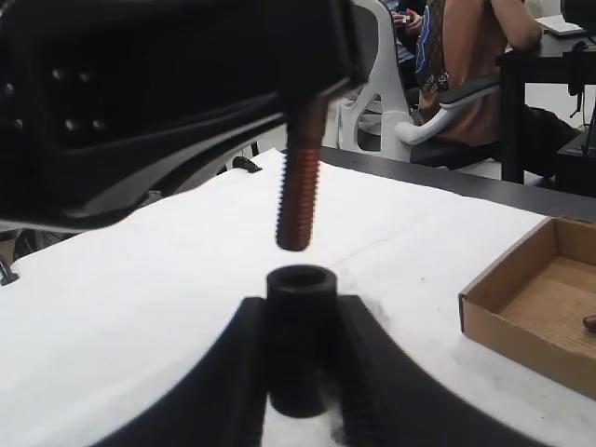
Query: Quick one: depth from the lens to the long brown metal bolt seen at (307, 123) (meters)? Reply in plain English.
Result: The estimated depth of the long brown metal bolt seen at (307, 123) from the camera is 0.104 m.
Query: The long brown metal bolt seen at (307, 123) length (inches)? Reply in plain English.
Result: Tip to tip, the long brown metal bolt seen at (307, 123) measures about 1.4 in.
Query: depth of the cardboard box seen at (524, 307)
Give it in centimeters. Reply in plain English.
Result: The distance from the camera to the cardboard box seen at (524, 307) is 39.4 cm.
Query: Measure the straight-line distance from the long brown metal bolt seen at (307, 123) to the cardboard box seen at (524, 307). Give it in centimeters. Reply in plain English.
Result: The actual distance between the long brown metal bolt seen at (307, 123) and the cardboard box seen at (524, 307) is close to 36.3 cm.
